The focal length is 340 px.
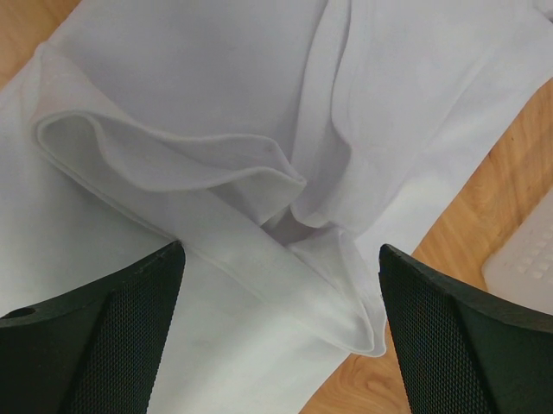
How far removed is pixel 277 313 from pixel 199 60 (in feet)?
0.458

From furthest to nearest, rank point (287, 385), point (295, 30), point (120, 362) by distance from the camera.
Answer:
point (287, 385), point (295, 30), point (120, 362)

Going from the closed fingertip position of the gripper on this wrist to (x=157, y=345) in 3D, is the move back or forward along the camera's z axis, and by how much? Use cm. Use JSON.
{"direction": "back", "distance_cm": 3.0}

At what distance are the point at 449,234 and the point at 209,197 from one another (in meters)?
0.224

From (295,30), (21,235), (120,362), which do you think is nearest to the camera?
(120,362)

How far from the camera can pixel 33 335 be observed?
0.198 ft

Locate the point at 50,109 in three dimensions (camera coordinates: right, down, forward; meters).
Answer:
(-0.070, -0.030, 0.101)

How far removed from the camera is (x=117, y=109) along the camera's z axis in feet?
0.386

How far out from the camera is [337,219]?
0.647ft

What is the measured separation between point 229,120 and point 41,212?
0.082 metres

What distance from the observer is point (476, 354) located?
0.075m

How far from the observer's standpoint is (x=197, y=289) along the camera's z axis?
0.557 ft

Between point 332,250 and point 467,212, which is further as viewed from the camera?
point 467,212

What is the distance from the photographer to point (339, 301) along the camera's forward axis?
0.201 meters

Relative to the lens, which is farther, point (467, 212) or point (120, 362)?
point (467, 212)

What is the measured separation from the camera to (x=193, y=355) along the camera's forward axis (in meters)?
0.187

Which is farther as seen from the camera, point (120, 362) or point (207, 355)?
point (207, 355)

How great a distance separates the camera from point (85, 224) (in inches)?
5.15

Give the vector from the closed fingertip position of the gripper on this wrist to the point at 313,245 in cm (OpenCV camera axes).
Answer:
(1.9, 0.0, 4.3)

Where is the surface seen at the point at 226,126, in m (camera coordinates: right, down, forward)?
(-0.025, -0.037, 0.151)

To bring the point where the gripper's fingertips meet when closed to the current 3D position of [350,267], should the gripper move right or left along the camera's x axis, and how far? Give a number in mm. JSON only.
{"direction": "right", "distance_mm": 40}

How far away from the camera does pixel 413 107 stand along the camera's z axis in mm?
206

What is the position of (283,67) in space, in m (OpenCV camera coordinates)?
(0.001, -0.066, 0.155)

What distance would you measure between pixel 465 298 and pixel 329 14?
5.40 inches

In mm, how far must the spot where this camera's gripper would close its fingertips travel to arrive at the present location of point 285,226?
38

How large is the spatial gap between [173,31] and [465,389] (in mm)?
147

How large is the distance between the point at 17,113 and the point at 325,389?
0.893ft
